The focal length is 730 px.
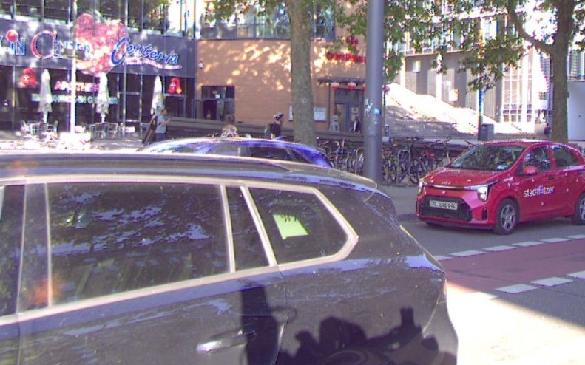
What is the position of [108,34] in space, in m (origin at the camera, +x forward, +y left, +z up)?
(42.71, 10.79, 8.37)

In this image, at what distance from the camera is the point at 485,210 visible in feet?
37.3

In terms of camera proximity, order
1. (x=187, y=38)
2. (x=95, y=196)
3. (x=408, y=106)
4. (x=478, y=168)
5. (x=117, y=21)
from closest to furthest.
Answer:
(x=95, y=196) → (x=478, y=168) → (x=117, y=21) → (x=187, y=38) → (x=408, y=106)

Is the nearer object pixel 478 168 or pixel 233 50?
pixel 478 168

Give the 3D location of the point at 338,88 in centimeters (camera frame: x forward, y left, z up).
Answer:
(5176, -329, 649)

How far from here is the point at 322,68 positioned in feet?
147

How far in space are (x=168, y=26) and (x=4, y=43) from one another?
11421 mm

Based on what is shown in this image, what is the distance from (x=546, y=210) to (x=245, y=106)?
34.0 meters

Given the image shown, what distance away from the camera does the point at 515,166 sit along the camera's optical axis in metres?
11.8

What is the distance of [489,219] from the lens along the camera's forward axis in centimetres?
1135

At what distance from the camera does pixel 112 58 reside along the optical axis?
43.0 m

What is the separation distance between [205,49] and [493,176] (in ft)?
120

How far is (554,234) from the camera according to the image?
11.3 metres

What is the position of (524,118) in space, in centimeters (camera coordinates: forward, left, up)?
(6988, -2232, 593)

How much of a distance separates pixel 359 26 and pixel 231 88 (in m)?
32.0

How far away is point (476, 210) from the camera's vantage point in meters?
11.4

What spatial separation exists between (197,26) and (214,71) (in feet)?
10.1

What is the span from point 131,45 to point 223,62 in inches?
224

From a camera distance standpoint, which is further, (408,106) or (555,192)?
(408,106)

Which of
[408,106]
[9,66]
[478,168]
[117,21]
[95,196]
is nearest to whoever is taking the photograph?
[95,196]

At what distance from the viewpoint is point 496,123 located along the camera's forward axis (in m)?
68.9

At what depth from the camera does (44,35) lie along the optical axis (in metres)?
40.6

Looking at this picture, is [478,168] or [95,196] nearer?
[95,196]
